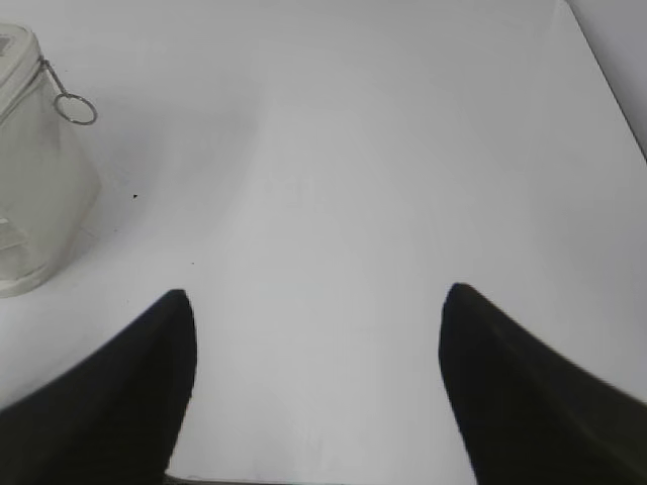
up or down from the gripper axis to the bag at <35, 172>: Down
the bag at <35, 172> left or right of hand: Left
